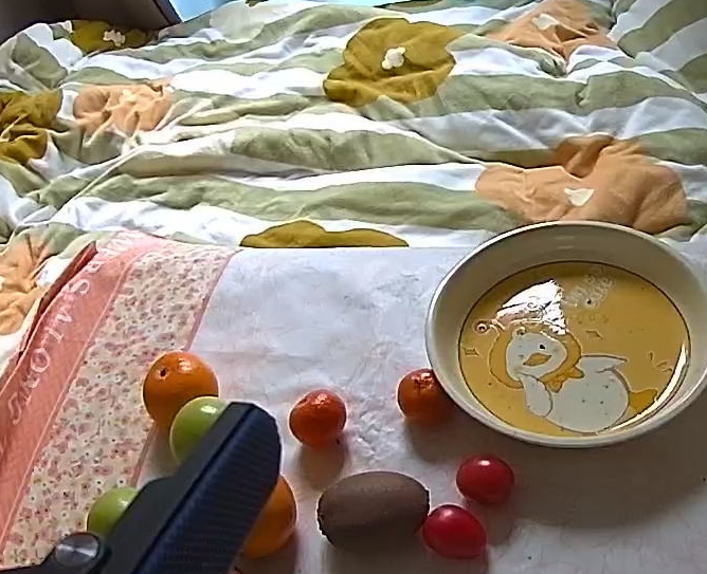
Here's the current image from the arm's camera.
<question>the depth at the point at (24, 36) in centimetres? Leave out the unit.</question>
<answer>136.5</answer>
<question>Guess how far the point at (19, 348) is from the lens. In centimetres, please. Leave out the unit.</question>
<answer>52.7</answer>
<question>How far from the point at (443, 291) is the point at (24, 36) in centimetres? Leave out the unit.</question>
<answer>140.5</answer>
<question>30 centimetres — is the point at (95, 466) closer than that to the camera? Return a boolean.</question>
<answer>false</answer>
<question>Work out which of the point at (511, 55) and the point at (639, 436) is closer to the camera.</question>
<answer>point at (639, 436)</answer>
<question>closer one? the point at (443, 291) / the point at (246, 272)</question>
<answer>point at (443, 291)</answer>
